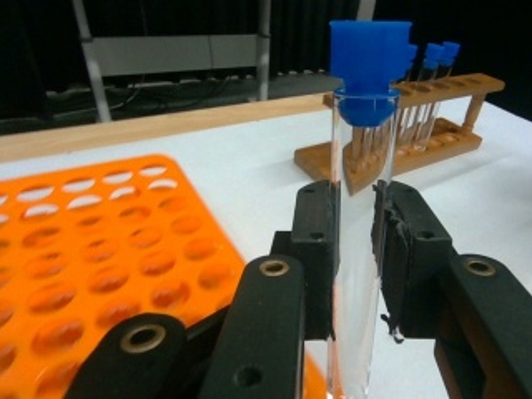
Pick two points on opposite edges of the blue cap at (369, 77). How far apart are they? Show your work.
Real span ≈ 1.7 cm
Opposite edges: (369, 22), (369, 125)
Span in pixels = 125 - 22 = 103 px
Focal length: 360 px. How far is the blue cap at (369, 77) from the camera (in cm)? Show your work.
Distance = focal length × real span / span in pixels = 360 × 1.7 / 103 = 5.9 cm
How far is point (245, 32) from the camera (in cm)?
210.9
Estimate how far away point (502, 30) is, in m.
1.116
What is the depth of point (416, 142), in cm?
40.9
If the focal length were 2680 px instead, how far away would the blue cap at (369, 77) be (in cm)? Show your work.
Distance = focal length × real span / span in pixels = 2680 × 1.7 / 103 = 44.2 cm
